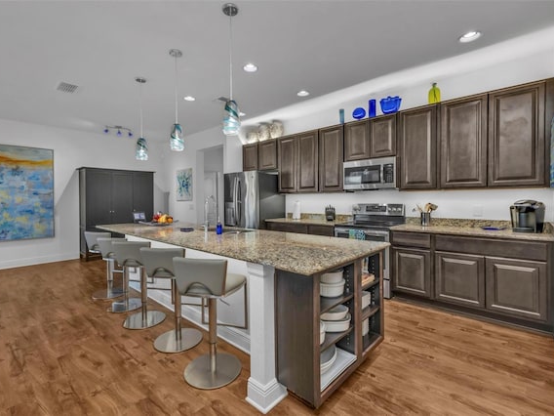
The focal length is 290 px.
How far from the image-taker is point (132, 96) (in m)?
4.01

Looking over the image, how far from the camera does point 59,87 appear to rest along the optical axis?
143 inches

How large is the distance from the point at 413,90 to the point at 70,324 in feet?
15.9

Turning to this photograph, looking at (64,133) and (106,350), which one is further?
(64,133)

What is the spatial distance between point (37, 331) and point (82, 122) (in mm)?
4134

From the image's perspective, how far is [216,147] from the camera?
6.24 meters

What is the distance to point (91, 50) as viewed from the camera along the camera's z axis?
2.74m

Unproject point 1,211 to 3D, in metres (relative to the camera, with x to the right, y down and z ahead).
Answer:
(-4.97, 0.06, 4.95)

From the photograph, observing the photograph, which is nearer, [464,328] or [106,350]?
[106,350]

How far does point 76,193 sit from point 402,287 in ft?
21.0

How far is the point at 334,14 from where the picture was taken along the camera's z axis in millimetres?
2332

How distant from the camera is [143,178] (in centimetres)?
647

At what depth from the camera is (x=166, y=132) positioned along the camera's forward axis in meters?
6.18

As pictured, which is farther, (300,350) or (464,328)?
(464,328)

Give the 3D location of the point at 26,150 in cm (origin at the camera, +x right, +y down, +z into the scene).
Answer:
(-475, -108, 522)

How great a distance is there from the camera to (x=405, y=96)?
395 cm

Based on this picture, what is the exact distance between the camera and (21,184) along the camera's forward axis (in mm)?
5159

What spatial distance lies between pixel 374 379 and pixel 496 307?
1683 mm

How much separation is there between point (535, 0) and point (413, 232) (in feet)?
7.10

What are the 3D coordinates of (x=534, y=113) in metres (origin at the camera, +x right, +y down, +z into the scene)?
(2.44, -0.90, 2.81)

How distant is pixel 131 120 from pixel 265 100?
275 cm

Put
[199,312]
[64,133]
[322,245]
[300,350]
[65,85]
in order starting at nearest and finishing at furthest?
[300,350]
[322,245]
[199,312]
[65,85]
[64,133]

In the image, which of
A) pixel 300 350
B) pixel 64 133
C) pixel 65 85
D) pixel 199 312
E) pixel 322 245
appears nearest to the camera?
pixel 300 350
